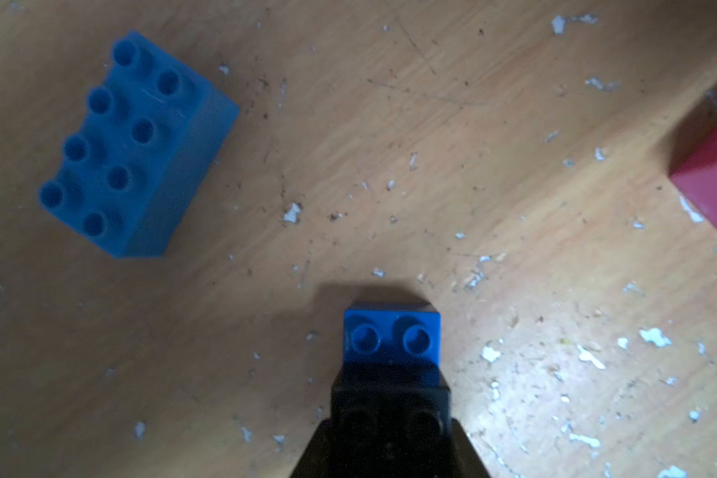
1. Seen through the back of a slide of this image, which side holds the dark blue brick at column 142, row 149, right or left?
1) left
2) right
2)
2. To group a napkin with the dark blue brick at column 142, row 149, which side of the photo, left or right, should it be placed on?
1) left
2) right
1)
